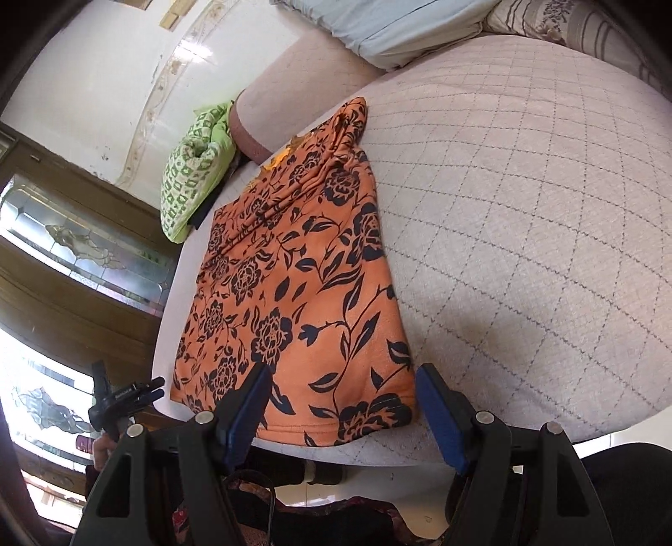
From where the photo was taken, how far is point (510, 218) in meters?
0.152

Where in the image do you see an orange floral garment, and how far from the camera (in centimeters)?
[294,285], 27.2 centimeters

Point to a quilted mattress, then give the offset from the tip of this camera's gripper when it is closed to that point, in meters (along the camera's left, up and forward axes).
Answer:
(525, 210), offset (-0.134, 0.098, 0.016)

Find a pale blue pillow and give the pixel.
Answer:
(399, 29)

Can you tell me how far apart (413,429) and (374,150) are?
12.66 inches

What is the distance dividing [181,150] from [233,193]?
229 millimetres

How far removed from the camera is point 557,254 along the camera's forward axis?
0.399 feet

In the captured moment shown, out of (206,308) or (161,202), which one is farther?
(161,202)

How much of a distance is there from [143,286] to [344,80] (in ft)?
4.238

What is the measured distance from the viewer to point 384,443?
15.8cm

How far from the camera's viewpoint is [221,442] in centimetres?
6.5

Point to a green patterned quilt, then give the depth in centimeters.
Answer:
(193,168), 60.5 centimeters

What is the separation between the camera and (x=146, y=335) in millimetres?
1015

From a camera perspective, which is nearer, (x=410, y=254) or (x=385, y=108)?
(x=410, y=254)

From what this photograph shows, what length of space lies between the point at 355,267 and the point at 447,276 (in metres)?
0.082

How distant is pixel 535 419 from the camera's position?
0.332ft

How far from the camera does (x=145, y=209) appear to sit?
3.672 ft

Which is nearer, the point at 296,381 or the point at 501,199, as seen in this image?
the point at 501,199

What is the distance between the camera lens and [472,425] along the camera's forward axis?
0.220ft

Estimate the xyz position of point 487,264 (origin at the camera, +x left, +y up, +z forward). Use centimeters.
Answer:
(-10.1, 2.1, 15.6)

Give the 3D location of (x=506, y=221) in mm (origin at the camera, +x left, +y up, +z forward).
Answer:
(-121, 54, 154)
